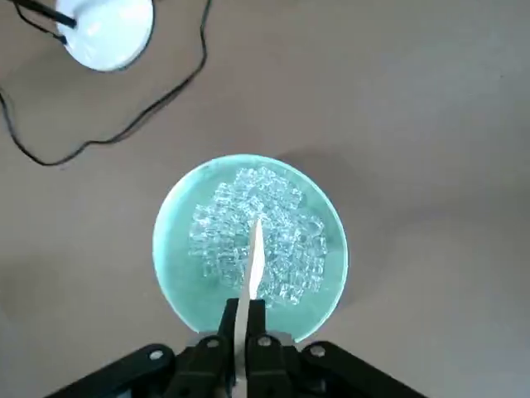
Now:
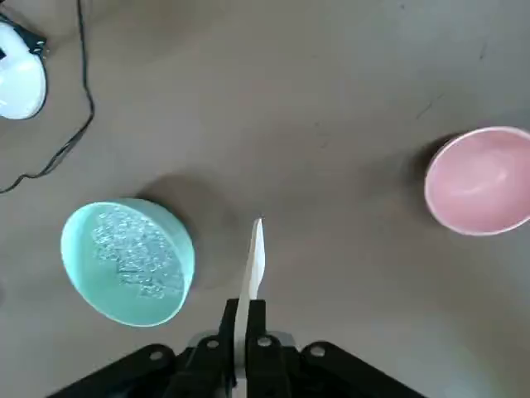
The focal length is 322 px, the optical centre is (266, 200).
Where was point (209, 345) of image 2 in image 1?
on the gripper
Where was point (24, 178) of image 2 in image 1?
[91, 145]
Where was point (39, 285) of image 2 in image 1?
[73, 293]
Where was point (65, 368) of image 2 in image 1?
out of view
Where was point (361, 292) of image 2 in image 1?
out of view
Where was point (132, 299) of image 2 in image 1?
hidden
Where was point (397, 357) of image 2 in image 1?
out of view
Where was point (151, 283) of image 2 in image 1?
hidden
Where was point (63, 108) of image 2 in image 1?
[168, 54]
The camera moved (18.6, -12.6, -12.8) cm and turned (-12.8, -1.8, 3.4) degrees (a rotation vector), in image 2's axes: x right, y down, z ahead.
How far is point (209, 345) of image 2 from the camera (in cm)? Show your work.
In image 1: it moves with the camera, so can't triangulate
Depth by eye ≈ 10.6 cm
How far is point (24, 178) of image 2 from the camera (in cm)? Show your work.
In image 1: (91, 145)
Lens distortion: small
With the camera's turn undone = (91, 145) rotated by (12.8, 1.8, -3.4) degrees = (88, 79)
Disparity in y = 79 − 178 = -99 px
Pixels from centre = 79 − 200 = -121 px
Depth = (focal length × move down − pixels from centre × move ahead) ÷ disparity = (322 × (-12.6) − (-121) × (-12.8)) ÷ (-99) = (-4057.2 − 1548.8) ÷ (-99) = -5606 ÷ (-99) = 56.6 cm
